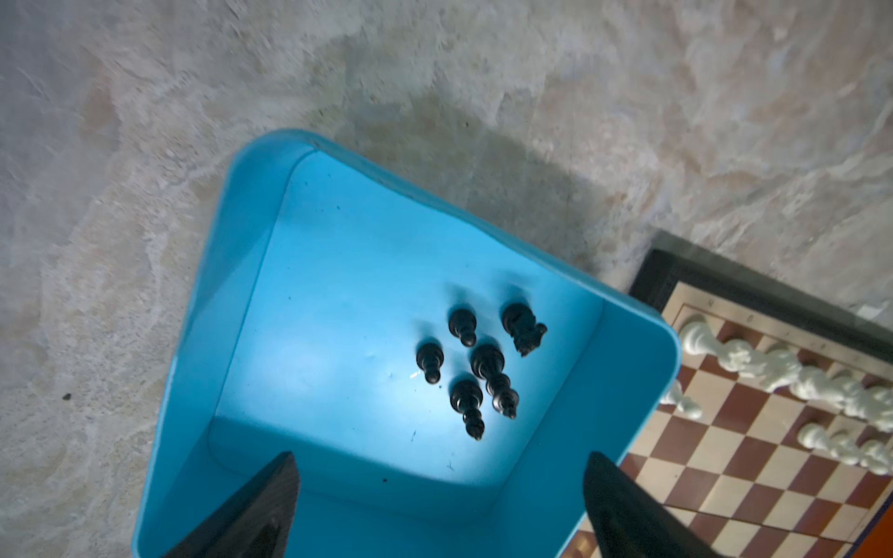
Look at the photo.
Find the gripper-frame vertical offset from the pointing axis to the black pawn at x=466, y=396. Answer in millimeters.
Go 45 millimeters down.
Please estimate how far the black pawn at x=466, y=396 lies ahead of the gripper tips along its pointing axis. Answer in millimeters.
Approximately 73 millimeters.
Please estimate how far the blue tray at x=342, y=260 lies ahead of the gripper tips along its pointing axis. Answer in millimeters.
Approximately 88 millimeters.
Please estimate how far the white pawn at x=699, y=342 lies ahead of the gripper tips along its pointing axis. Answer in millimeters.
Approximately 78 millimeters.
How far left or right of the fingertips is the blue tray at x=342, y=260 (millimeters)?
Best guess: 48 millimeters left.
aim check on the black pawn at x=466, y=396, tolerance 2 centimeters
no
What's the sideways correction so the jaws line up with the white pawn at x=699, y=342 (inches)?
Just about 5.7 inches right.
